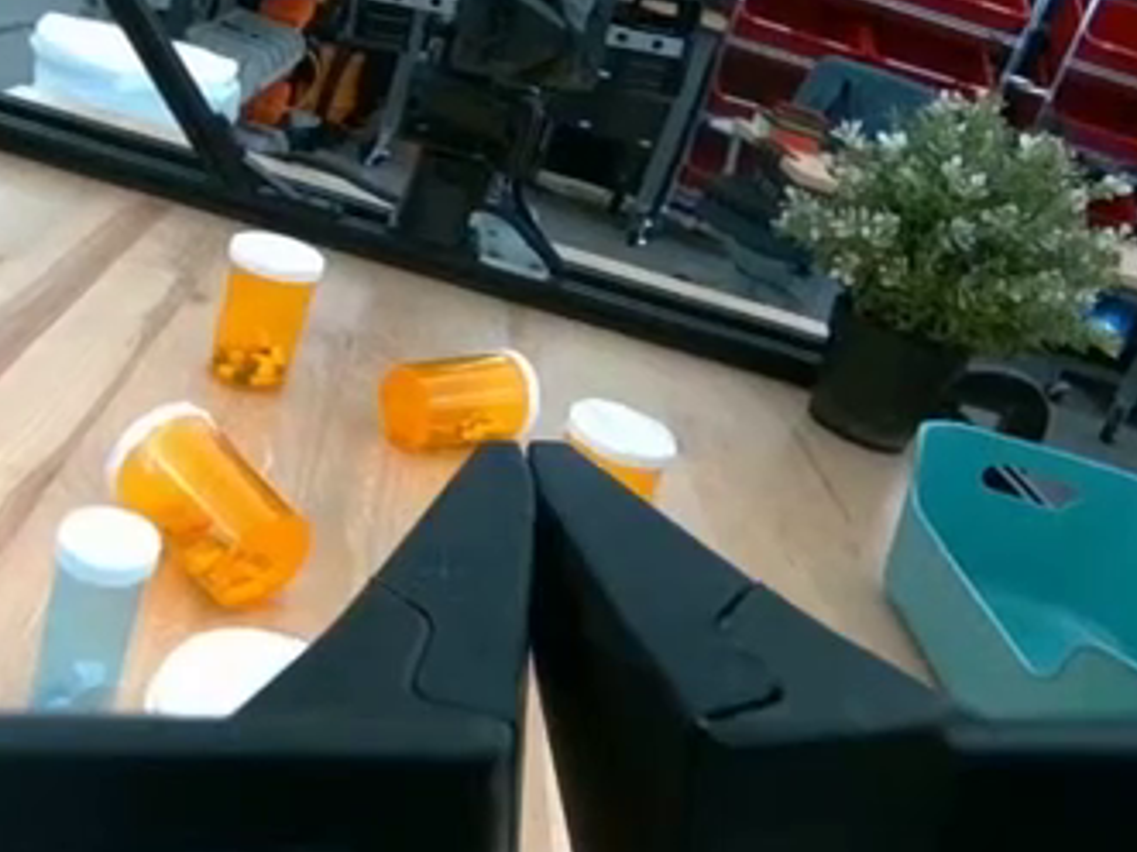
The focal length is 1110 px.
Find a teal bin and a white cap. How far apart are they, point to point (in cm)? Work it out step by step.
Teal bin: pixel (1087, 599), depth ≈ 52.7 cm
White cap: pixel (104, 541), depth ≈ 28.8 cm
Difference across the image ≈ 41.3 cm
Depth difference = 52.7 − 28.8 = 23.9 cm
Distance = √(difference across the image² + depth difference²) = √(41.3² + 23.9²) = 47.7 cm
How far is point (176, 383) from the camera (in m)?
0.513
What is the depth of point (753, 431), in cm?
66.8
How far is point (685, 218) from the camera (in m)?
4.405
